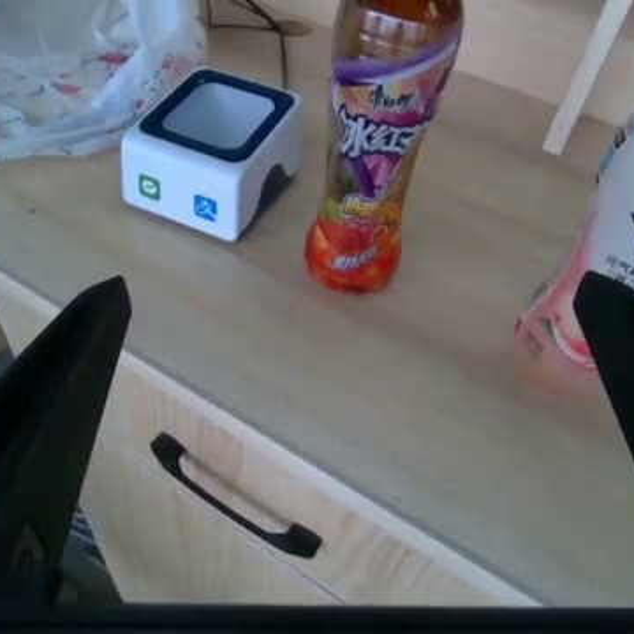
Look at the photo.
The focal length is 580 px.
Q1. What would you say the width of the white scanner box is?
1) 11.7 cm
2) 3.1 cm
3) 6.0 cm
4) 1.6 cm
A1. 1

